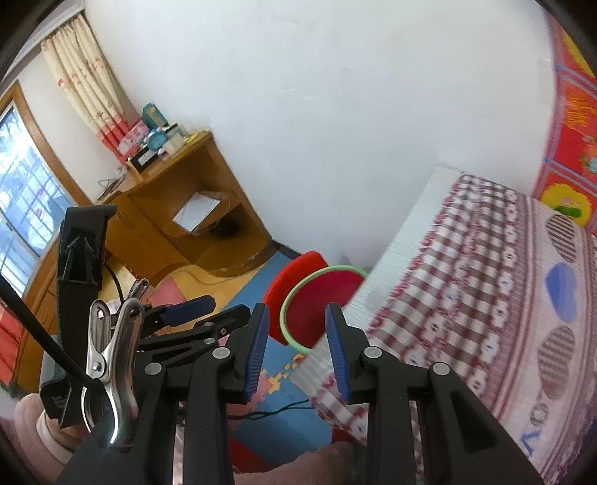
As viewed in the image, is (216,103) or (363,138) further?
(216,103)

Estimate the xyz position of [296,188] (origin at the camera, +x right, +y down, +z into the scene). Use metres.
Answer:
(-0.009, -0.198, 0.720)

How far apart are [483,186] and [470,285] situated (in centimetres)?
18.0

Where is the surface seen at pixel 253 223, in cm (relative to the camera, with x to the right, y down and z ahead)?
(-24.4, -14.2, 119.9)

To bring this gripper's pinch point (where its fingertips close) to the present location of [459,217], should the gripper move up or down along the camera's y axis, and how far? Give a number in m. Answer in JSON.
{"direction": "up", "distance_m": 0.080}

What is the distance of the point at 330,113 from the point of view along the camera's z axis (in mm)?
405

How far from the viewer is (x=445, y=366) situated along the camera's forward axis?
6.5 centimetres

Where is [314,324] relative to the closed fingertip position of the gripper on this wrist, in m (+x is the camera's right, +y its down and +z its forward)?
(0.045, 0.192, 0.551)

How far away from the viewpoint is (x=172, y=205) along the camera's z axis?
115.6 centimetres

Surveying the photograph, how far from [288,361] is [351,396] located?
3.308 feet

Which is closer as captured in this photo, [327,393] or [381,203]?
[327,393]

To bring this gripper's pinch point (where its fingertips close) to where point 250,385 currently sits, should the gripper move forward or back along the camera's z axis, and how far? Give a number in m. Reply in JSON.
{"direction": "back", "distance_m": 0.058}

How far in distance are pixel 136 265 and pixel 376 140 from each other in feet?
5.61

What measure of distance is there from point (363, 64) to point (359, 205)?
0.36 meters

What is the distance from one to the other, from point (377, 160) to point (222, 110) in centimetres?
53.3

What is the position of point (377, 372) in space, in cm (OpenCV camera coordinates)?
(2.7, 4.3, 6.9)

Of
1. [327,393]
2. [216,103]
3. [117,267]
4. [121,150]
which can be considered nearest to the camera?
[327,393]

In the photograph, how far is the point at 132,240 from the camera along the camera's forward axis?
126.1 centimetres

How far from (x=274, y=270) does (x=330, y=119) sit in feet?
3.27

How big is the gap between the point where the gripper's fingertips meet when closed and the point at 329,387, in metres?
0.12

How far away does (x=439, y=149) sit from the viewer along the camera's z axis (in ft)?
1.01

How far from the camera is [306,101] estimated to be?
41.6 cm

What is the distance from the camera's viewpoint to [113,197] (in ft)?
3.36

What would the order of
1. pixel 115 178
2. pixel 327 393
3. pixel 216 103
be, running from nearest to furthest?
pixel 327 393, pixel 216 103, pixel 115 178

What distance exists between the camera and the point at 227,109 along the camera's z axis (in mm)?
603

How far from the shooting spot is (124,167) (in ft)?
4.36
